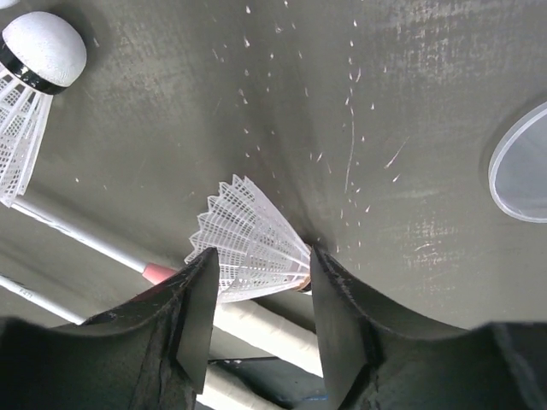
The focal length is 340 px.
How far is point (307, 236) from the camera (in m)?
0.19
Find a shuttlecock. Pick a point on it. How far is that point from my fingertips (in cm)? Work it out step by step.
Where the fingertips would meet: at (264, 253), depth ≈ 14.9 cm
Shuttlecock: at (262, 255), depth ≈ 15.5 cm
Ahead = object depth - fingertip depth = 15.5 - 14.9 = 0.6 cm
Right of the fingertips ≈ -0.1 cm
Down from the fingertips ≈ 0.2 cm
Straight-line distance = sqrt(ahead^2 + right^2 + down^2) = sqrt(0.6^2 + (-0.1)^2 + 0.2^2) = 0.6 cm
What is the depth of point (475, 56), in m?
0.13
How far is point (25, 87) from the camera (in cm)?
12.8
